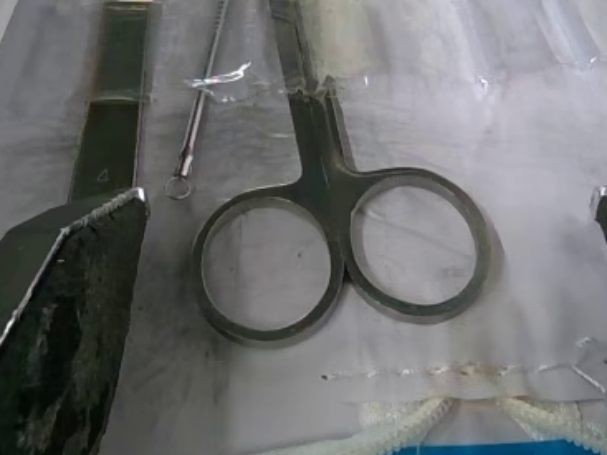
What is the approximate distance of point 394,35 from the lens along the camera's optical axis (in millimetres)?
122

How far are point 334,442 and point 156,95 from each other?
67mm

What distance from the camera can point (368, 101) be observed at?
0.11 metres

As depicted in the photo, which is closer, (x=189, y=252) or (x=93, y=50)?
(x=189, y=252)

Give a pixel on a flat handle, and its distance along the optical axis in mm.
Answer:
[118,43], 122 mm

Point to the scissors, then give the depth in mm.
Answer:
(328, 192), 101 mm

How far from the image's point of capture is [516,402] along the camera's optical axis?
0.08 meters

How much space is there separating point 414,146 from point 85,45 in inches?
2.59

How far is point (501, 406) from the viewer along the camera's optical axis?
0.08 m

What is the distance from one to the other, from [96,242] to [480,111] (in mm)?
67

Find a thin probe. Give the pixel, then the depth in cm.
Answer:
(222, 10), 12.9 cm

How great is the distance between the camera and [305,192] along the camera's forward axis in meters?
0.10

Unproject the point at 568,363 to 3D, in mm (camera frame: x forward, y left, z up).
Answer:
(84, -34, -17)

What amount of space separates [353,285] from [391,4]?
6.5 cm

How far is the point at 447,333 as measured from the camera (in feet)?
0.29

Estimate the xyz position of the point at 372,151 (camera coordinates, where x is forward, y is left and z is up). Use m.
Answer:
(0.106, -0.011, 0.013)

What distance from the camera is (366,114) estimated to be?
0.11 m

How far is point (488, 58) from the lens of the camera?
11.8 cm

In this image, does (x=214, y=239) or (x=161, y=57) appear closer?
(x=214, y=239)

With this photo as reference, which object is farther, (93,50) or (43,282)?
(93,50)
